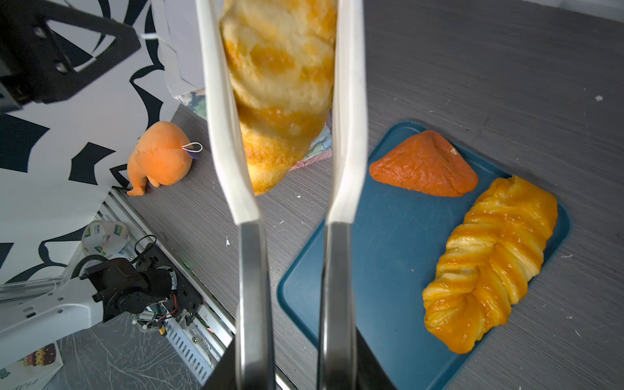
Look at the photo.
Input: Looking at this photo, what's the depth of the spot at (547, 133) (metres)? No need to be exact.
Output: approximately 0.31 metres
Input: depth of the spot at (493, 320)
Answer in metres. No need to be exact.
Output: approximately 0.27 metres
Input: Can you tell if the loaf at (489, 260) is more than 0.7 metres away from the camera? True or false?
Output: false
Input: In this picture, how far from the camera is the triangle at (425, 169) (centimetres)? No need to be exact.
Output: approximately 31 centimetres
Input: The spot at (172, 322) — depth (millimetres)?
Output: approximately 470 millimetres
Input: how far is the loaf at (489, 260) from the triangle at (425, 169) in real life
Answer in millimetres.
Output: approximately 138 millimetres
